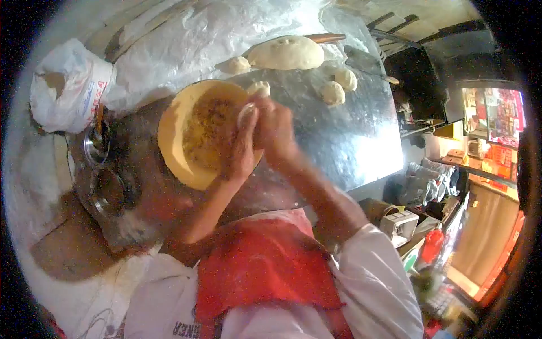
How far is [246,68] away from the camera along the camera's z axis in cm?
44.0

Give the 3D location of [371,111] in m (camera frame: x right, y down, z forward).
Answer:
(0.393, -0.229, 0.536)

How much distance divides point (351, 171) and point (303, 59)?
0.405 m

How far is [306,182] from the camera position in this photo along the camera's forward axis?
0.918 feet

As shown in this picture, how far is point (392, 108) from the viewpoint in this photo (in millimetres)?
548

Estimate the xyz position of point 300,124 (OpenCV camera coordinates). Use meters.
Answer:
(0.108, -0.150, 0.528)

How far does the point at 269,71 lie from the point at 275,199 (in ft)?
1.325

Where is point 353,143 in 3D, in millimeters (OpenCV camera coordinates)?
(307, -102, 554)

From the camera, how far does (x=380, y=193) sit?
4.401ft

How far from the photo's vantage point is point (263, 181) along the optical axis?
0.516 m

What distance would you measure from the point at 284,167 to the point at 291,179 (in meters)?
0.024

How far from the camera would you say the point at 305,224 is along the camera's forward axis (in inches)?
19.98

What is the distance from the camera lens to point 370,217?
42.87 inches

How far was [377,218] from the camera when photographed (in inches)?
41.94

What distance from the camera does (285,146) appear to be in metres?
0.268
